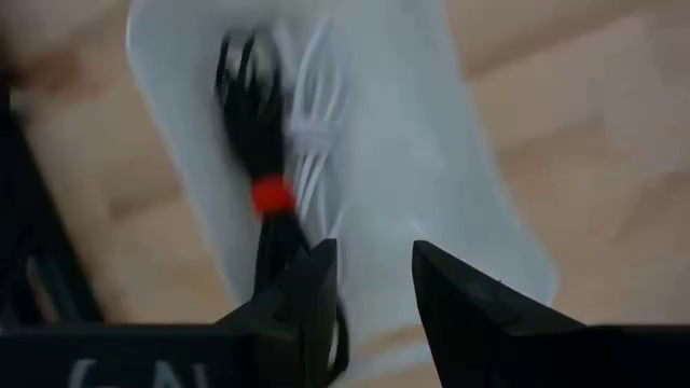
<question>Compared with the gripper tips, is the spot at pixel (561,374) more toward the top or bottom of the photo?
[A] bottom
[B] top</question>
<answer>A</answer>
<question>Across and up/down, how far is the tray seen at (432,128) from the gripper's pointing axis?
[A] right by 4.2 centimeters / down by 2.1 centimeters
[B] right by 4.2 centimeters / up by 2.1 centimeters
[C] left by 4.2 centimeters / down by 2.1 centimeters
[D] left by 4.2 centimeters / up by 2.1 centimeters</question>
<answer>B</answer>
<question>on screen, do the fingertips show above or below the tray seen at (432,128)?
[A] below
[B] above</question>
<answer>A</answer>
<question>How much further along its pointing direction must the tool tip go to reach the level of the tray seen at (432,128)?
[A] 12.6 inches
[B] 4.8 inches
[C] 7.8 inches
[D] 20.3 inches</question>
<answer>B</answer>
